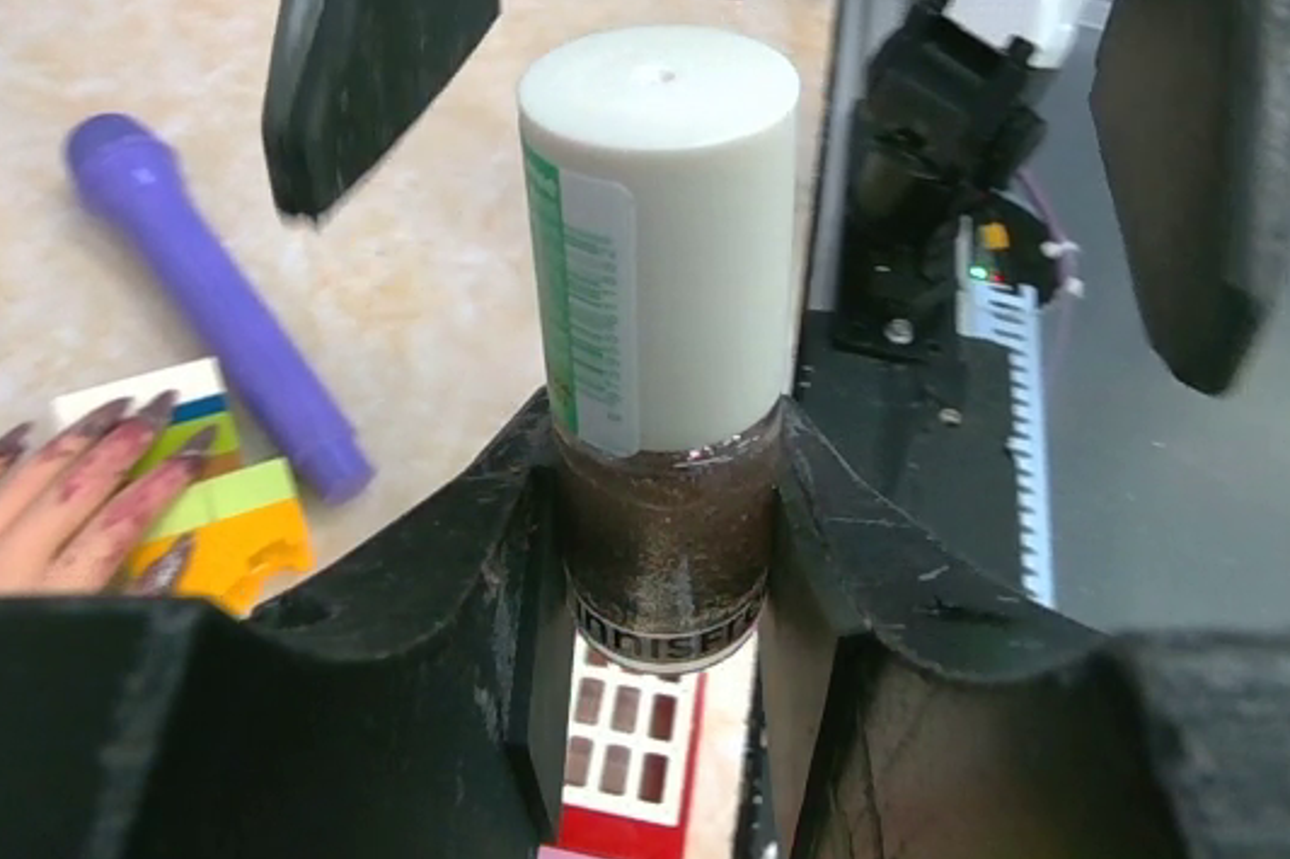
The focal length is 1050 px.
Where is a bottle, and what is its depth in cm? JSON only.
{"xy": [661, 540], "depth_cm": 10.3}
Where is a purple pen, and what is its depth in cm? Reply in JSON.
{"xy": [214, 298], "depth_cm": 47.1}
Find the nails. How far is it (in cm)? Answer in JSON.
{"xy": [88, 424], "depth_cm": 40.9}
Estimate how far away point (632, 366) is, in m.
0.091
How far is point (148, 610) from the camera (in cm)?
3.5
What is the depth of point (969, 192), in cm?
55.0
